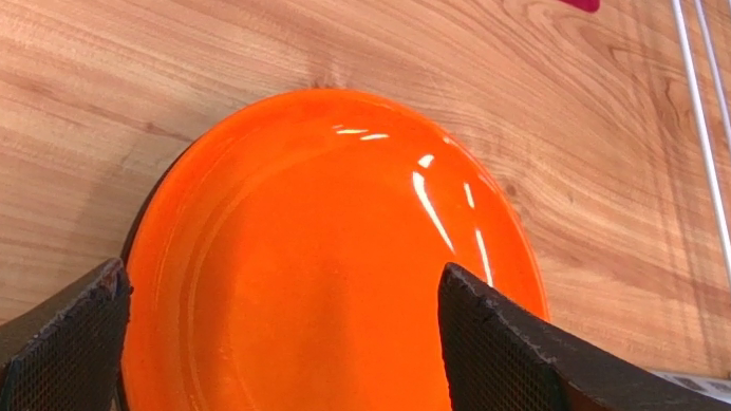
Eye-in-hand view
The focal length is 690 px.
Prompt: Range to the orange plate near (315, 210)? Report lengths in centimeters. Number only.
Response: 22.1

Prompt: Estimate the left/right move needed to align the gripper with the orange plate near (315, 210). Report lengths in centimeters. Number only. Positive means right.
Response: +1.0

